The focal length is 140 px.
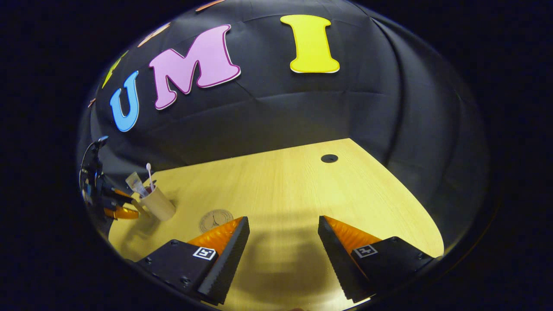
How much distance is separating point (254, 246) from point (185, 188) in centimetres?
35.9

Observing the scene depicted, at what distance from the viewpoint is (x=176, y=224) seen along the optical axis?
0.829 ft

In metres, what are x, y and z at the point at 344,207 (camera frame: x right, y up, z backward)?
(0.130, -0.106, -0.232)

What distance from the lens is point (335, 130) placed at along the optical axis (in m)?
0.477

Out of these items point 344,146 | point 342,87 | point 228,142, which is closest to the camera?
point 342,87

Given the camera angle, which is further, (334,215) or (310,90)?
(310,90)

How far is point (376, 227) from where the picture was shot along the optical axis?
0.164 metres

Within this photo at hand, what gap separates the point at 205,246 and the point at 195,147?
54.6 centimetres

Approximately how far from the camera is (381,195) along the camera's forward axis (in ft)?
0.728

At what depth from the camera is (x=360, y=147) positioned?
1.375 feet

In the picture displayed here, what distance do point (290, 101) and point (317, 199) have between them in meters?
0.337

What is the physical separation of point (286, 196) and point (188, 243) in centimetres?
25.0

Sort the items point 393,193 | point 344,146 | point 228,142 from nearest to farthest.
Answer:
point 393,193, point 344,146, point 228,142

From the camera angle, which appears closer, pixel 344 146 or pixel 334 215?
pixel 334 215

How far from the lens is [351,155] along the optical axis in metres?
0.391

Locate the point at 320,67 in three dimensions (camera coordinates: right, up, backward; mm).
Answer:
(136, 325, -326)

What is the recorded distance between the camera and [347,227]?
10.6 centimetres

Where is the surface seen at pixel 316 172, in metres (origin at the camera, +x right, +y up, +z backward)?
(0.107, -0.039, -0.360)

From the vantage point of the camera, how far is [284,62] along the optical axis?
1.055ft

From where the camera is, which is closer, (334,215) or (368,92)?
(334,215)

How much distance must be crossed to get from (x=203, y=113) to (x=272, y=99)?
0.815 feet

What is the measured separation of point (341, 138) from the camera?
500 mm
